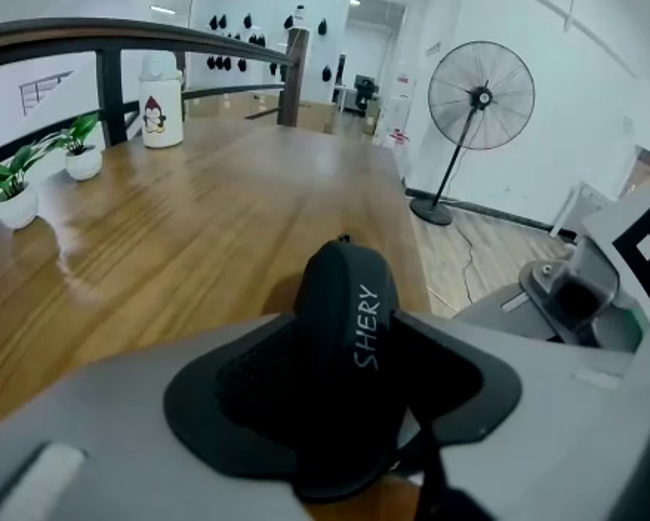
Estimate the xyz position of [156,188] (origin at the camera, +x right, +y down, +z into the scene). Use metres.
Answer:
(-0.236, -0.087, 0.261)

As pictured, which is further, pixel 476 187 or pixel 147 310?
pixel 476 187

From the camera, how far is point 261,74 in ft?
9.576

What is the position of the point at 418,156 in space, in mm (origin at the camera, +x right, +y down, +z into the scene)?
(895, -974, 1851)

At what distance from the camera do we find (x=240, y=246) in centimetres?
21.7

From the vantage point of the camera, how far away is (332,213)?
0.931 feet

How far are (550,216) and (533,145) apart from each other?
1033mm

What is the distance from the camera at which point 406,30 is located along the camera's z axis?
1.915 meters

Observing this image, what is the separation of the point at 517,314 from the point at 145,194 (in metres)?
0.385

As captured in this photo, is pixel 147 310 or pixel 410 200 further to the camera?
pixel 410 200

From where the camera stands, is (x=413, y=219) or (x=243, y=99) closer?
(x=413, y=219)

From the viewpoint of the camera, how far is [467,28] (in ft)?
2.960

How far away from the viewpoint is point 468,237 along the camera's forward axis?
168.2 centimetres

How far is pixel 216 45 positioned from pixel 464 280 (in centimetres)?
180.3

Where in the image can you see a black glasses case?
(348,329)

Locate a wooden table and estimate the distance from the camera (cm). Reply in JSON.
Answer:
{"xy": [205, 221], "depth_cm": 23.4}

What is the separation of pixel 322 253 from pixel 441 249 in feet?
5.328

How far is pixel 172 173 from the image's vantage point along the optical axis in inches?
11.65

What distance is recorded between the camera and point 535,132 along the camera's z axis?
1377mm
